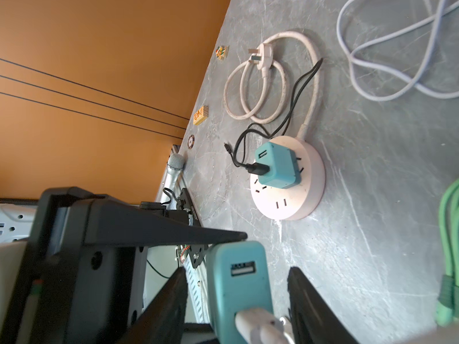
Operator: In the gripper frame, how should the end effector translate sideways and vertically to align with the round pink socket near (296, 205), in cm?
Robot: right by 7 centimeters, down by 5 centimeters
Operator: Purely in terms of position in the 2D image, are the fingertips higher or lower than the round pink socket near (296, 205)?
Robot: lower
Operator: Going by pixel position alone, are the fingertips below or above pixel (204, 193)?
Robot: below
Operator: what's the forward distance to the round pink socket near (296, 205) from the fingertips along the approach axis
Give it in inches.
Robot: around 4 inches
